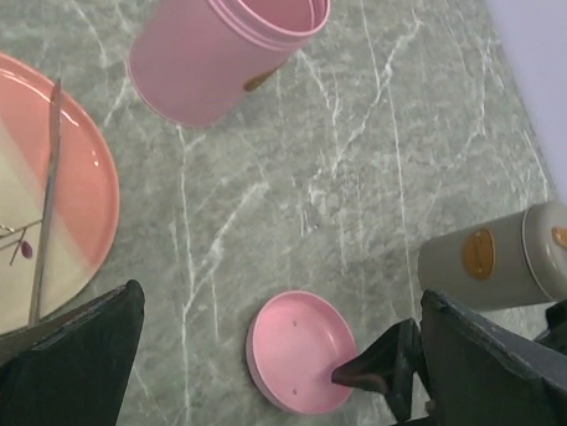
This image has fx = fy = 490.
quick q: the spot at (541,143) under 400 mm from the cam?
No

How far would I have to move to get from the spot at (53,342) to the spot at (541,143) in a straight line? Answer in mm. Tell me briefly.
~964 mm

Which one's further back, the spot at (459,368) or the spot at (14,0)? Answer in a sentence.
The farther one is the spot at (14,0).

